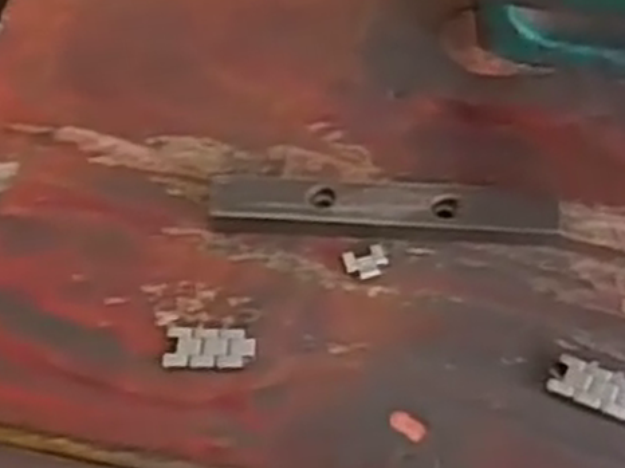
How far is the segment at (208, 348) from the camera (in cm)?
29.9
